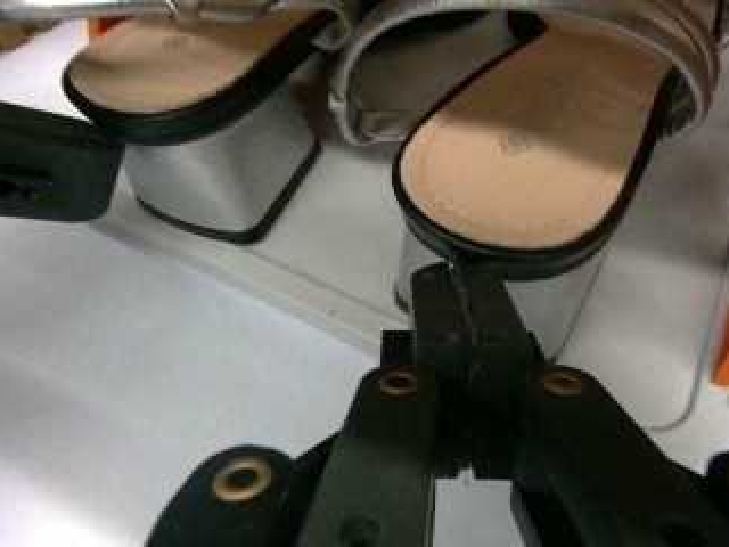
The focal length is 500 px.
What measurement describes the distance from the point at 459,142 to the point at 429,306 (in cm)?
3.8

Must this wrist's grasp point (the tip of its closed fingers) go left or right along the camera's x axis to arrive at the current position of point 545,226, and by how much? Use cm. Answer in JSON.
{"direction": "right", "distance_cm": 1.8}

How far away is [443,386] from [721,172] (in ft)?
0.488

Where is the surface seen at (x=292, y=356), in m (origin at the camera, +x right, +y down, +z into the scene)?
(-0.022, 0.026, 0.156)

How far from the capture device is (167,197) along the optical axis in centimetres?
16.2

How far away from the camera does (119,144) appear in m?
0.141

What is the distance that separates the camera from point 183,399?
154 millimetres

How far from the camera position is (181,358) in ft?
0.529

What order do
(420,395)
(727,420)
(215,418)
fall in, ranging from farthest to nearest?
1. (215,418)
2. (727,420)
3. (420,395)

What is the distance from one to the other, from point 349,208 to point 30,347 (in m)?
0.114

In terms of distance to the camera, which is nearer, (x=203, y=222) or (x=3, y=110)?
(x=3, y=110)

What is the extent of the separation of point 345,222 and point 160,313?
69mm

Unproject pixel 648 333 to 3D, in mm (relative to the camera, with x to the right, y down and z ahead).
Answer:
(81, 17, 134)

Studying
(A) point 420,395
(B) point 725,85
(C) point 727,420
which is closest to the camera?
(A) point 420,395

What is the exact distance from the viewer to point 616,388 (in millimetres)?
128

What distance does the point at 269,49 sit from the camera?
0.139 m

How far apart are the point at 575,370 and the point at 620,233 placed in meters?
0.102

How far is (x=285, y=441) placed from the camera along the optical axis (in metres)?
0.143

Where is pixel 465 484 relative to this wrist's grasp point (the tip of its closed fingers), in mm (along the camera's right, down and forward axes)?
(8, 49, 16)

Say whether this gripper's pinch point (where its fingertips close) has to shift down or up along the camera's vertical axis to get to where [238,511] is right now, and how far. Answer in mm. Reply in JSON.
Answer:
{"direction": "down", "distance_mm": 18}

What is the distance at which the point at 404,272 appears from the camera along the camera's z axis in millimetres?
119

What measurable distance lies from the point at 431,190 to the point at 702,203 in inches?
4.59

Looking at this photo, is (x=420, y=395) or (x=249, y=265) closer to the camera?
(x=420, y=395)

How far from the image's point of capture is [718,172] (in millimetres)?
159

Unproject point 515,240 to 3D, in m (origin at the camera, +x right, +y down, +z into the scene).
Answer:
(0.027, -0.006, 0.085)

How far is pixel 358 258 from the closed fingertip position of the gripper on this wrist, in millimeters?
55

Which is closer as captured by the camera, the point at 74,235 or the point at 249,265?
the point at 249,265
